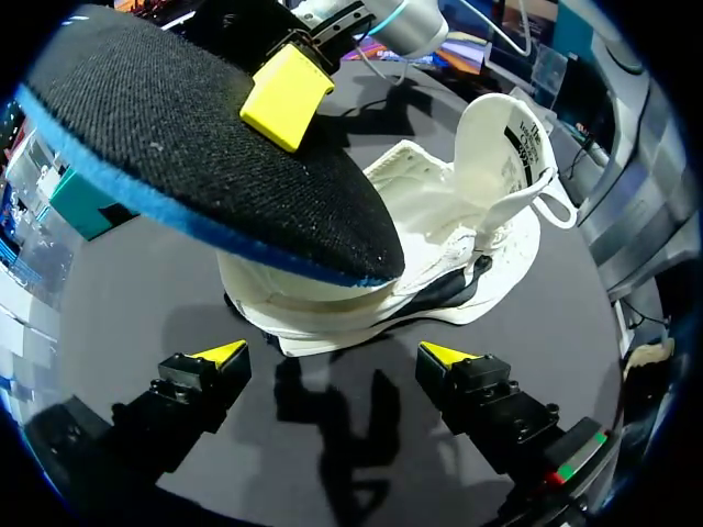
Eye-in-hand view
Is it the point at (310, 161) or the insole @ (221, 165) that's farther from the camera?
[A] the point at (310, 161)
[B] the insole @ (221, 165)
[A] the point at (310, 161)
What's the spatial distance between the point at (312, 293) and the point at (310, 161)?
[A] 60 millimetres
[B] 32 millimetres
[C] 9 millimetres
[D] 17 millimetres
[A] 60 millimetres
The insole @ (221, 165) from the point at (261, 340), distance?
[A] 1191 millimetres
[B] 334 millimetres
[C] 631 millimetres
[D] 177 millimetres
[D] 177 millimetres
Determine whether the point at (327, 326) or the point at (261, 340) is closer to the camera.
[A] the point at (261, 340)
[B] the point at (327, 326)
[B] the point at (327, 326)
